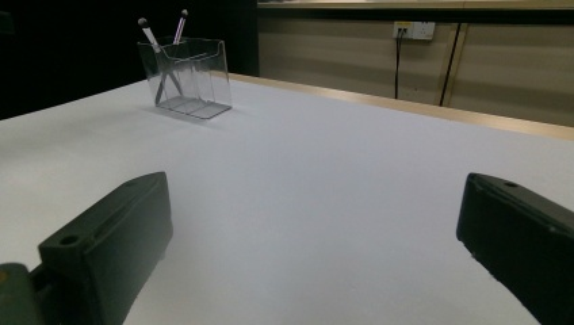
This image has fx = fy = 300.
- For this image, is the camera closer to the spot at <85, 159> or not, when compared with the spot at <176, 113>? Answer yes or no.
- Yes.
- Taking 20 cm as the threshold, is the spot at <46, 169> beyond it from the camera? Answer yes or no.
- Yes.
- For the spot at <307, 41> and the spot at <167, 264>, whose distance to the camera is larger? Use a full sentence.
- Between the spot at <307, 41> and the spot at <167, 264>, the greater distance from the camera belongs to the spot at <307, 41>.
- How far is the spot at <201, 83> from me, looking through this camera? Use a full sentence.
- The range from the camera to the spot at <201, 83> is 40.9 cm.
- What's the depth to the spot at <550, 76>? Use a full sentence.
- The picture puts the spot at <550, 76> at a depth of 117.7 cm.
